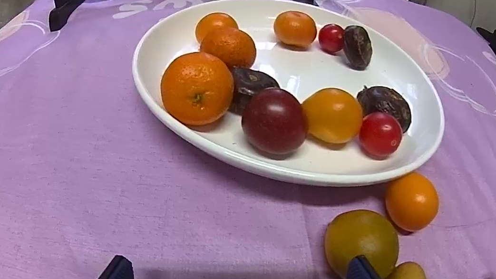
If the two objects switched spots, which would shift left in the camera's view, the dark purple round fruit @ [273, 122] or the small glossy red tomato @ [379, 131]? -> the small glossy red tomato
If you read the photo like a line of Hebrew text, does the small glossy red tomato @ [379, 131] come before or after the middle? -> before
